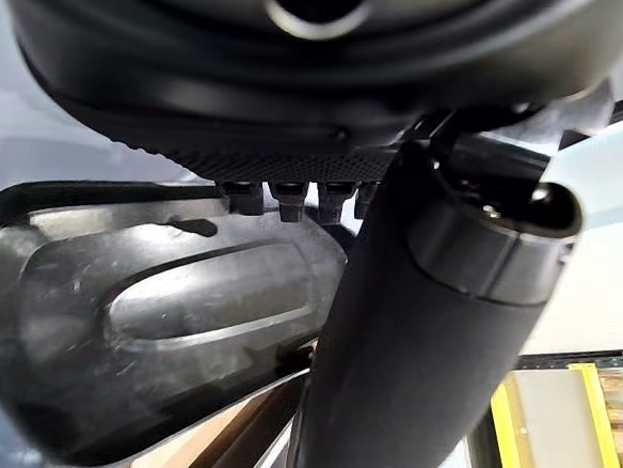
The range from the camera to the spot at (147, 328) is 15 cm.
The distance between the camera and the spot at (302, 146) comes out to 6 cm.
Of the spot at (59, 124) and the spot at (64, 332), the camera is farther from the spot at (59, 124).
